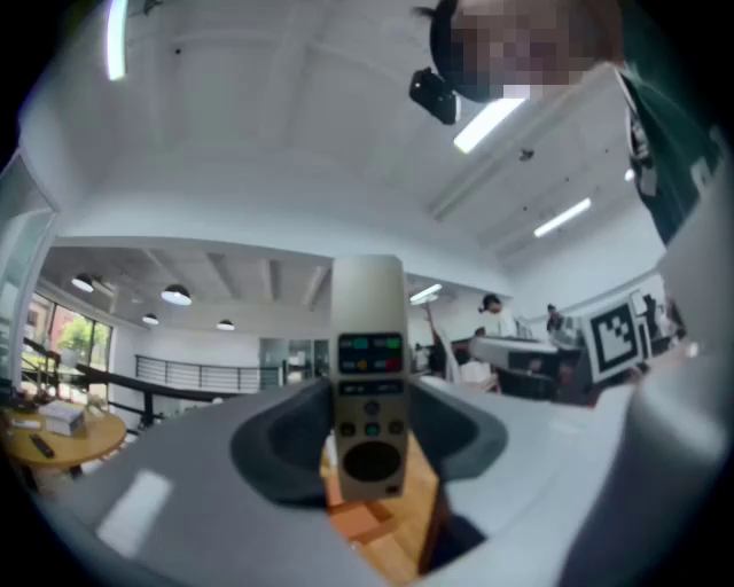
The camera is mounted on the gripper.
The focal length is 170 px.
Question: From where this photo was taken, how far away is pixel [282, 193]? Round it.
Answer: 1.6 m

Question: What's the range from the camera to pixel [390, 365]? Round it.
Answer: 0.1 m

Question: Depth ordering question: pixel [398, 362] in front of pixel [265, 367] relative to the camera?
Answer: yep

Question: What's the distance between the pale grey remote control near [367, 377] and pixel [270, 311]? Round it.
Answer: 6.8 m

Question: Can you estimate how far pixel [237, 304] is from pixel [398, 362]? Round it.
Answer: 7.0 m

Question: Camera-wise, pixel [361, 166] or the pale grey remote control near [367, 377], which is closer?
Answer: the pale grey remote control near [367, 377]

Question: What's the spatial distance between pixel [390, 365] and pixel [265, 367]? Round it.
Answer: 6.7 m

